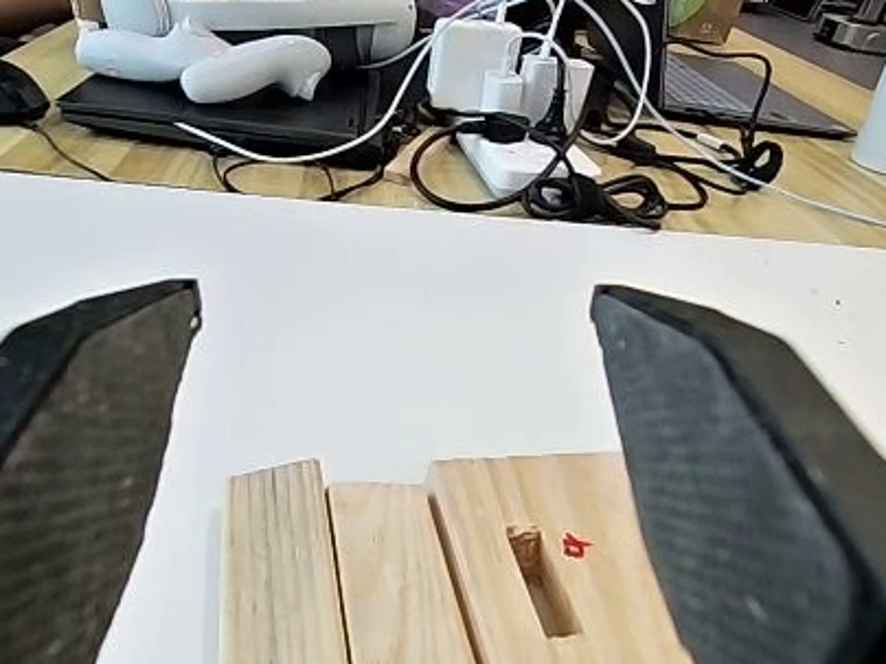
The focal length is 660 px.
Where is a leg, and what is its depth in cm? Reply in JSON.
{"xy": [277, 636], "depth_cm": 18.7}
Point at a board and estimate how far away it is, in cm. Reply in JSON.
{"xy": [575, 660], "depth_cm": 18.8}
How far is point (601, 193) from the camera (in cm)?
49.5
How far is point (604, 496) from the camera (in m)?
0.24
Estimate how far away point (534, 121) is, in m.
0.58
